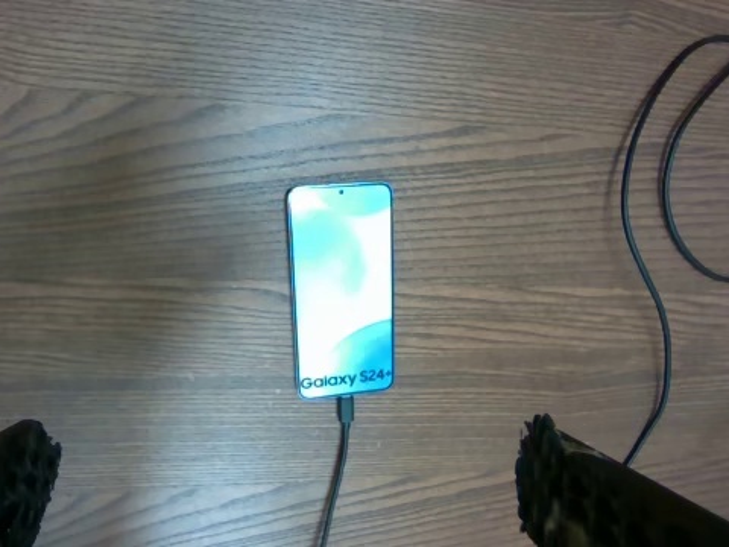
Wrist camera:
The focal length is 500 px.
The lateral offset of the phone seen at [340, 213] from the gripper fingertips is 0.034 m right.
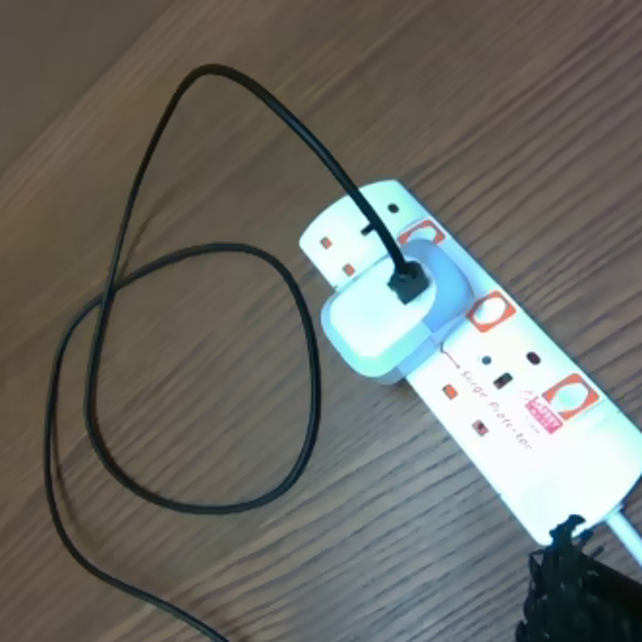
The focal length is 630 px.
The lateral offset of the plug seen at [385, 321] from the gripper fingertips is 0.071 m right.
